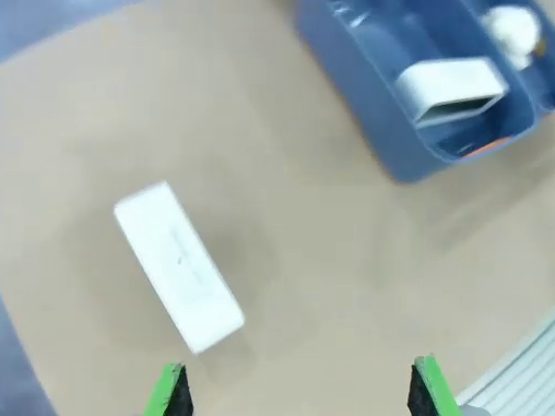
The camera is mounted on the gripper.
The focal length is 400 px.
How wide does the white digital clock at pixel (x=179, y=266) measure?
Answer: roughly 4.8 cm
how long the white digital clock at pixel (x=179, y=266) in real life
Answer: roughly 13.1 cm
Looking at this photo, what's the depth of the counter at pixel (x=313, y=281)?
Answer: roughly 38.7 cm
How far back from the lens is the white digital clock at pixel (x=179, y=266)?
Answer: roughly 28.8 cm
